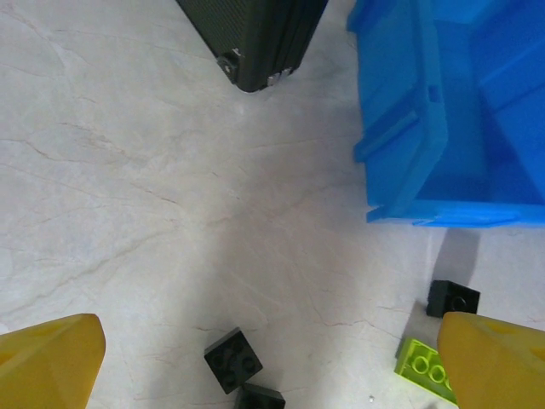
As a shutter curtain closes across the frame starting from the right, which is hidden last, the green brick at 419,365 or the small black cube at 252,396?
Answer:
the small black cube
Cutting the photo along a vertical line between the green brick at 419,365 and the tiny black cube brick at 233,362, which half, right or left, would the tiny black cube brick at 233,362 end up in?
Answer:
left
